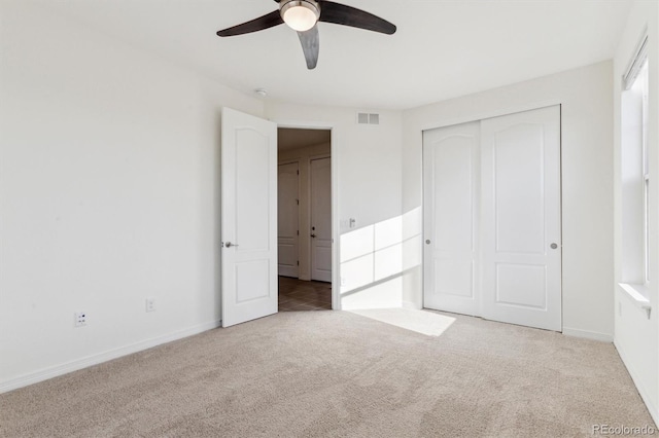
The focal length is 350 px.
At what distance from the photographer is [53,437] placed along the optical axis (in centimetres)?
180

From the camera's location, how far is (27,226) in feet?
7.71

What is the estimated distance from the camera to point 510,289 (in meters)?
3.75

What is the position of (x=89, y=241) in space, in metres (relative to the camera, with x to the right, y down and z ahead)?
(-1.85, 0.17, 2.67)

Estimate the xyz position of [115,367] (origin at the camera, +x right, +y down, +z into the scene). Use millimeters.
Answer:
(-1627, 1133, 2643)

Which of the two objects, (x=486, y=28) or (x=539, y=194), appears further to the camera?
(x=539, y=194)

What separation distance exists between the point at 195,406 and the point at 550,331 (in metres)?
3.32

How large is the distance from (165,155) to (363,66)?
6.70 feet

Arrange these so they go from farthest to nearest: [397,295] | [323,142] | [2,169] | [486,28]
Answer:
[323,142] → [397,295] → [486,28] → [2,169]

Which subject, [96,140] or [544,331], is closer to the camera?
[96,140]

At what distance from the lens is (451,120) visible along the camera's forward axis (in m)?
4.14

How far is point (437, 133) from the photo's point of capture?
432 cm

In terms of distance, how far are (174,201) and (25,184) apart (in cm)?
112

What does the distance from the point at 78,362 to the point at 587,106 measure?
16.0ft

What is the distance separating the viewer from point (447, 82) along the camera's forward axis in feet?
12.1

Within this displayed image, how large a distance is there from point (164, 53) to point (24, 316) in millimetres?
2332

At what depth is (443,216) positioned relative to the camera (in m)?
4.28

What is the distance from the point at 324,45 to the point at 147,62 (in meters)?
1.57

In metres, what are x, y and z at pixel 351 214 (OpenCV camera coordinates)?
(0.28, -0.06, 4.43)

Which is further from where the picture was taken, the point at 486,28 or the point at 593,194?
the point at 593,194

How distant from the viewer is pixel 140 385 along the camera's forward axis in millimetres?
2361

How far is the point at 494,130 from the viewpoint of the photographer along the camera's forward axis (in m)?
3.83

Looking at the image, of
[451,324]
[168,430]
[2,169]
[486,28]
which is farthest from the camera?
[451,324]
